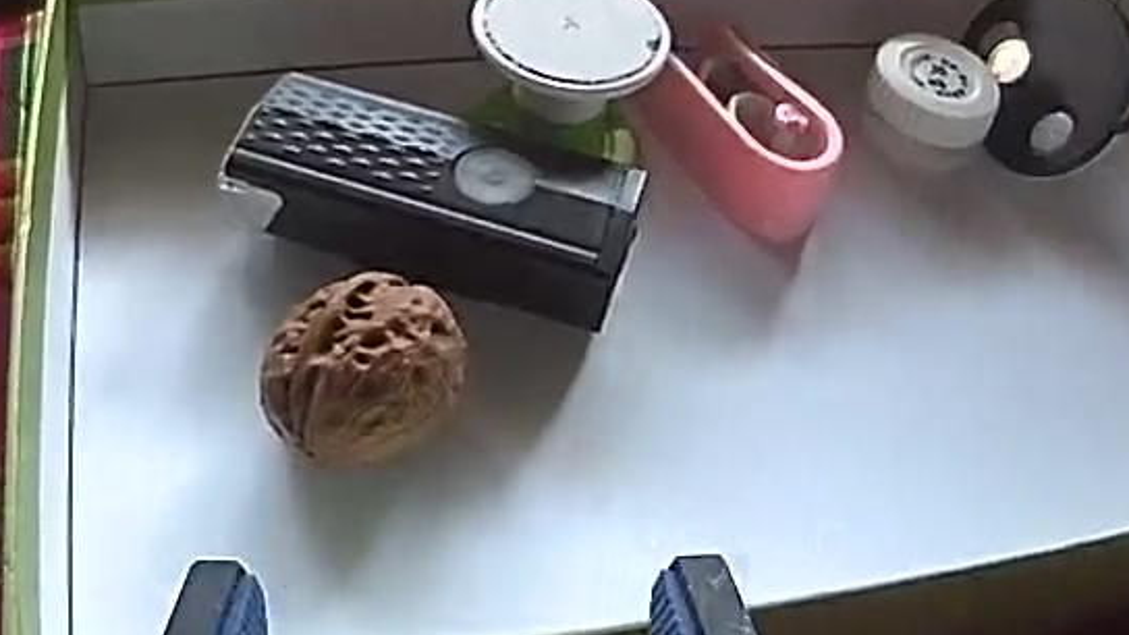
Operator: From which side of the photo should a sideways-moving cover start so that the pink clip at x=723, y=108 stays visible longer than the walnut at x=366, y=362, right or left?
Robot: Left.
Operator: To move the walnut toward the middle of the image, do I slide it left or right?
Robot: Right.
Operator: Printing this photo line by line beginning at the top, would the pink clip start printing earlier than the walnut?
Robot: Yes.
